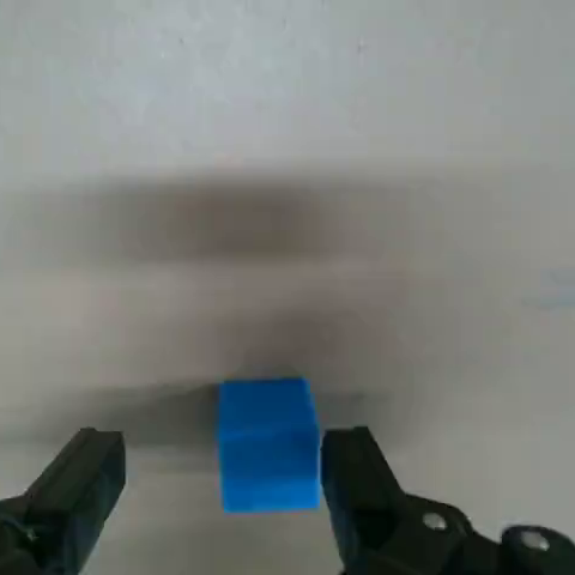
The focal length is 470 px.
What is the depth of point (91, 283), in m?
0.17
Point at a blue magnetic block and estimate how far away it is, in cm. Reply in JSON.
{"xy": [268, 443], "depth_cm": 15.5}
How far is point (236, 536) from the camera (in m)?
0.21
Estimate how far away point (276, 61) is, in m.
0.15
